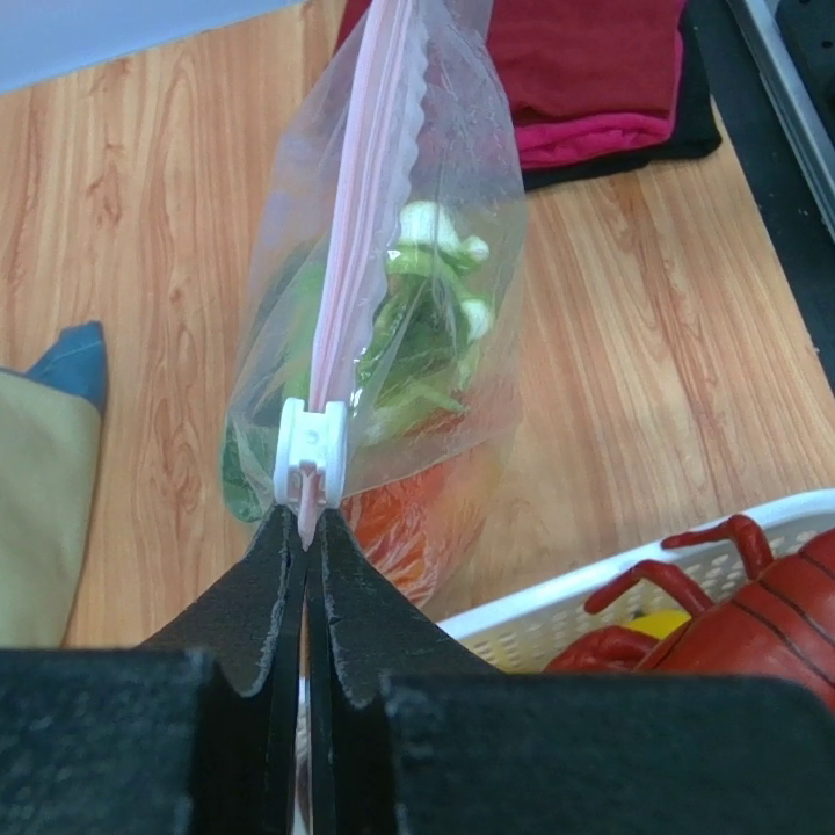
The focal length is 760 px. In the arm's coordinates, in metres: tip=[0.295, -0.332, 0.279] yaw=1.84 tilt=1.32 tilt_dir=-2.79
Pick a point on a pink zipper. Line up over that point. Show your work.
Pink zipper: at (386, 117)
Spot straight below the gripper: (308, 520)
Gap right in the picture ≈ 0.024 m
Gap up in the picture ≈ 0.075 m
Picture right, in the arm's axes = (cos(yaw), sin(yaw)) = (cos(1.84), sin(1.84)) = (-0.266, 0.964)
Picture up, in the arm's axes = (-sin(yaw), cos(yaw)) = (-0.964, -0.266)
Move = gap right × picture right + gap up × picture up = 0.024 × (-0.266, 0.964) + 0.075 × (-0.964, -0.266) = (-0.079, 0.003) m
New position = tip + move = (0.295, -0.332) + (-0.079, 0.003) = (0.216, -0.329) m
Distance to move = √((-0.079)² + 0.003²) = 0.079 m
Already lined up (within 0.02 m)? 0.079 ≥ 0.02, so no
